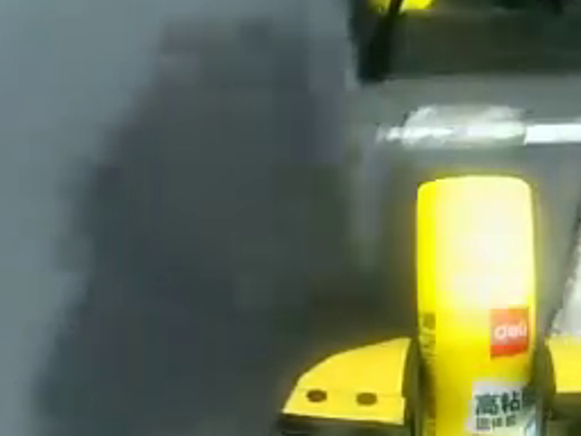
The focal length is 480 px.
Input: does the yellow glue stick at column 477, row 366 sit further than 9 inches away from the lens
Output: no
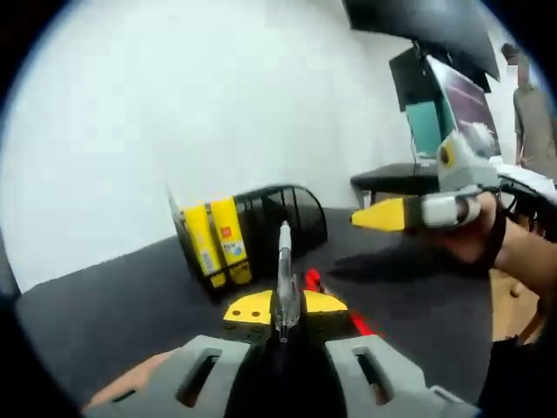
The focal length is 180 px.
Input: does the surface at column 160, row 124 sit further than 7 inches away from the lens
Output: yes
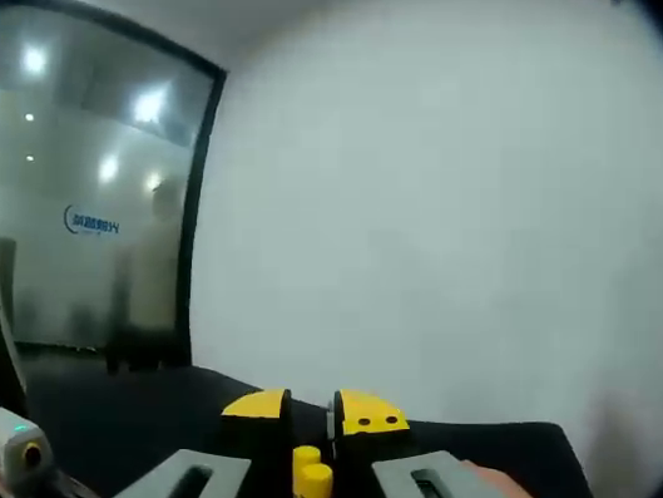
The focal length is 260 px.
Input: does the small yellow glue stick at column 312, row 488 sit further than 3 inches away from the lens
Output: yes
